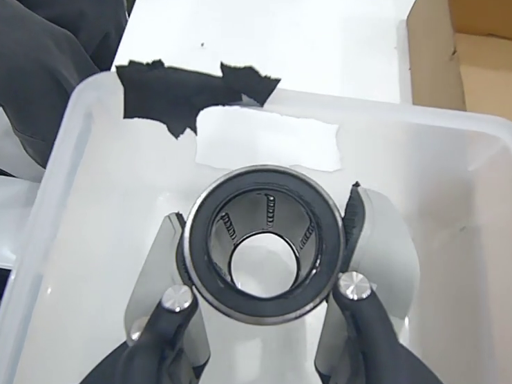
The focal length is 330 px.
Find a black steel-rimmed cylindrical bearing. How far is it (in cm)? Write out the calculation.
Position in the image: (210, 226)
Edge pixels: (184, 229), (341, 260)
Size in the image = √((341 − 184)² + (260 − 229)²) = 160 px
Physical size ≈ 5.0 cm
Distance from the camera = focal length × physical size ÷ size in the image = 330 × 5.0 ÷ 160 = 10.3 cm
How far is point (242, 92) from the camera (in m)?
0.14
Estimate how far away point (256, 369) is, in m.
0.19
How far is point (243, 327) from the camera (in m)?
0.20
